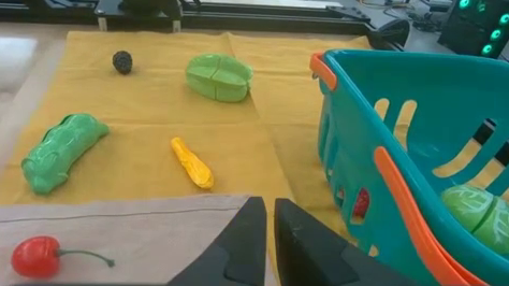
(1) Do you think the bumpy green vegetable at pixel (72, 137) is too wide for the gripper fingers if they open to 2 inches? Return a boolean.
Solution: False
(2) Seen from the camera, does the green fruit at pixel (488, 217) have to move closer or farther to get over to the small black ball?
Solution: farther
(3) The green fruit at pixel (488, 217) is where the bumpy green vegetable has to end up. Which way does it move, left or right?
Solution: right
(4) Image-space vertical direction needed to move the basket at pixel (468, 90) onto the cherry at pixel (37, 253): up or down?
Solution: down
(5) hey, quick one: if someone slid the small black ball over to the cherry, would it be getting closer to the camera or farther from it?
Solution: closer
(6) If the basket at pixel (468, 90) were picked up and set down at the small black ball, which way would it have moved across the image: left or right?
Solution: left
